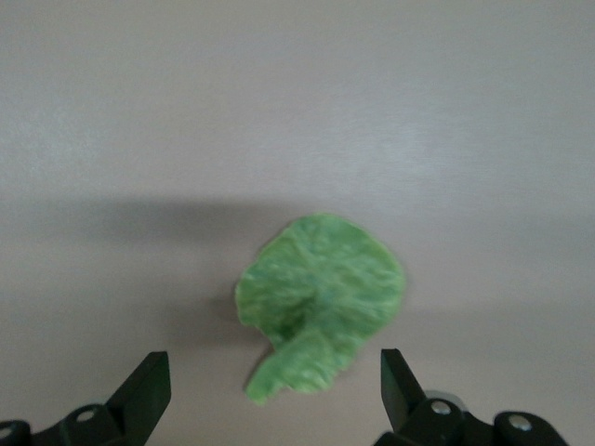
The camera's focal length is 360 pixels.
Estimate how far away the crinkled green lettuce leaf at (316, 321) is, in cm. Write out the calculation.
Real size ≈ 9.7 cm
Endpoints: (253, 264), (354, 355)
Size in pixels = sqrt((354 - 253)^2 + (355 - 264)^2) = 136 px
Distance = focal length * real size / size in pixels = 360 * 9.7 / 136 = 25.7 cm
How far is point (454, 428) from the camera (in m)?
0.095
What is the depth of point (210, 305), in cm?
25.6
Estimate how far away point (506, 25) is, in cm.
23.4
